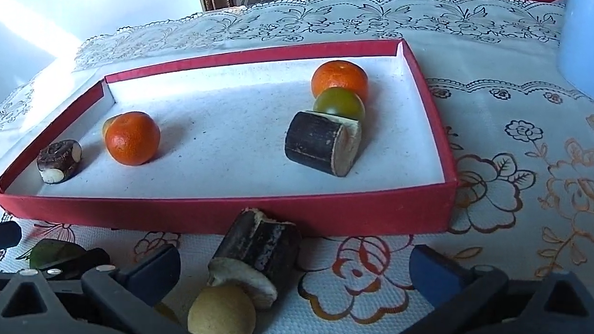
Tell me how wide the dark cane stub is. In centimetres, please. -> 4.4
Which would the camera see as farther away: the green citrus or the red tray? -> green citrus
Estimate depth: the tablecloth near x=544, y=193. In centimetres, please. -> 16.9
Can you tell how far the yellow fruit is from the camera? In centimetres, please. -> 12.8
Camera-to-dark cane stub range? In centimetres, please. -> 19.2
